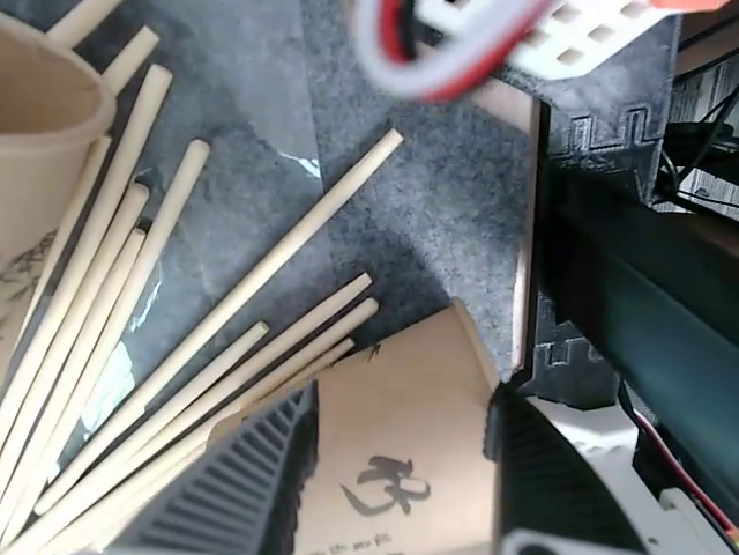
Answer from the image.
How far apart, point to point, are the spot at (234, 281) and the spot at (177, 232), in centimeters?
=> 2.4 centimetres
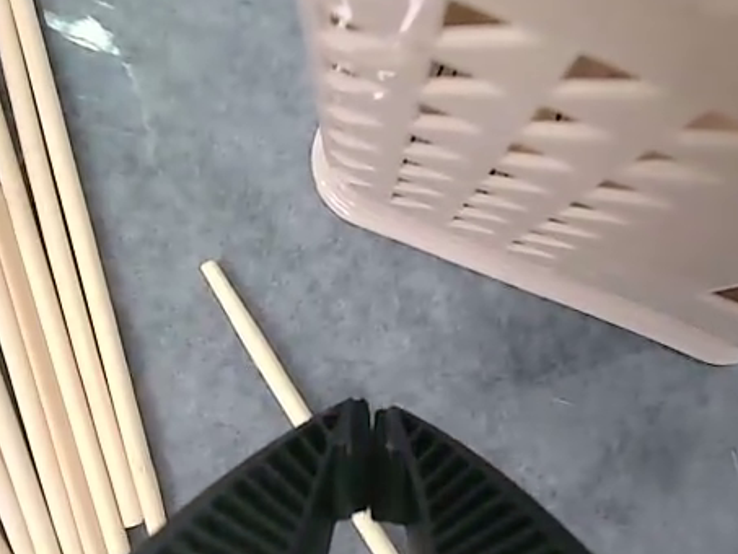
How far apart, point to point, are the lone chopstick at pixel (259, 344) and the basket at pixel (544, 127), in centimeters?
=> 12.2 centimetres
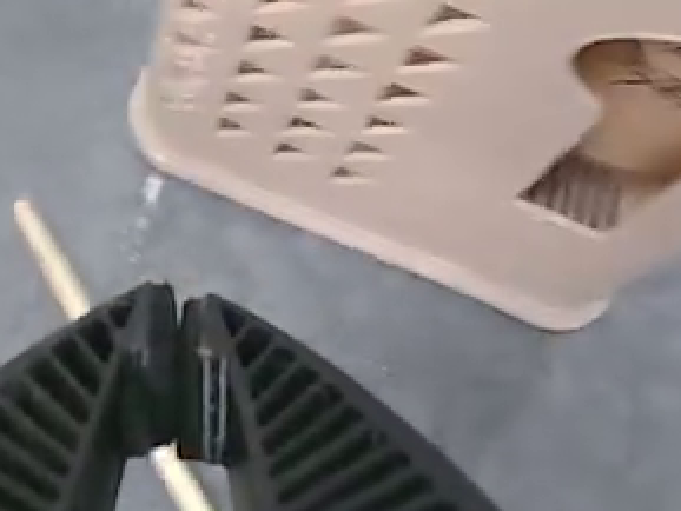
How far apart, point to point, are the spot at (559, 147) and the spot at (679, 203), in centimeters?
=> 2.8 centimetres
